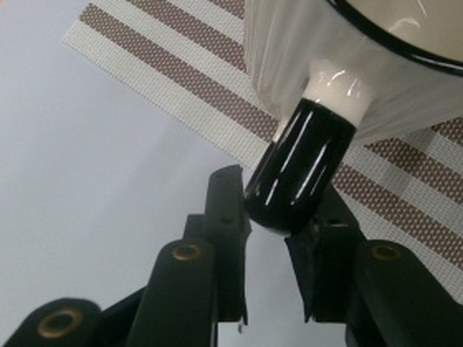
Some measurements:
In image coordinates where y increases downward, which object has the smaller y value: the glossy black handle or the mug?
The mug
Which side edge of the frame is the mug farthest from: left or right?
Left
